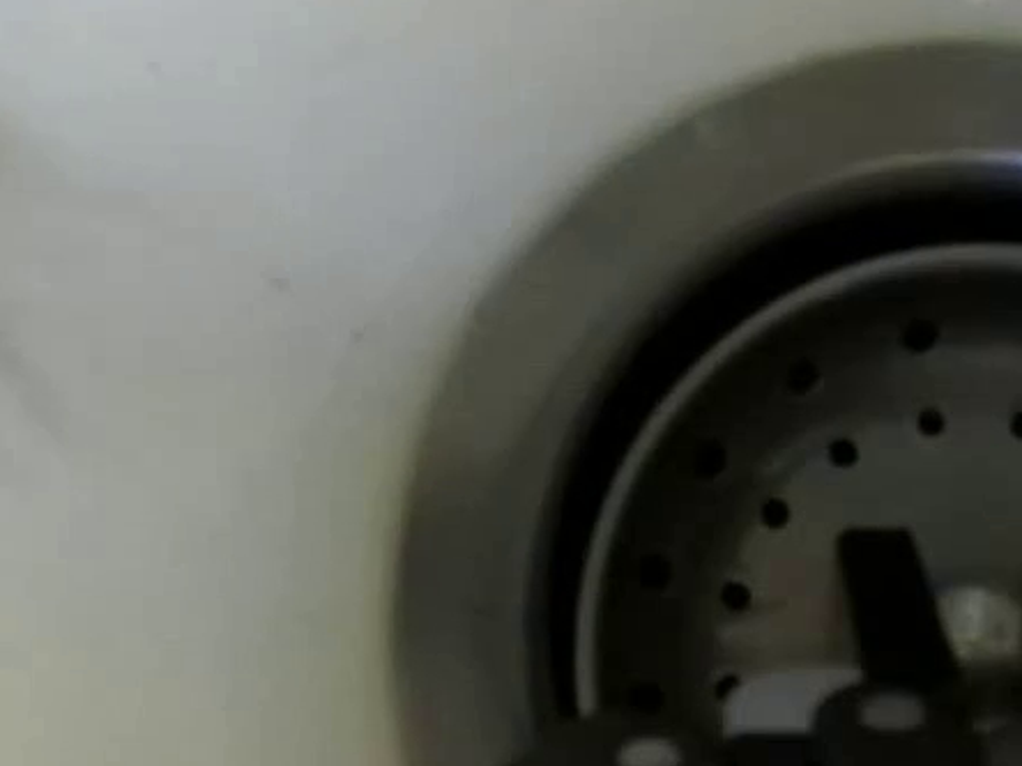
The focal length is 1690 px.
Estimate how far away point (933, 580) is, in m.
0.166
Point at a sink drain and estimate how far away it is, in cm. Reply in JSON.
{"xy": [961, 297], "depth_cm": 16.4}
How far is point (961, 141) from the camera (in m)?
0.162
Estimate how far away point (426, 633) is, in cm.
15.9
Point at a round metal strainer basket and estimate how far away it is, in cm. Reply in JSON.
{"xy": [990, 394], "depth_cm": 16.5}
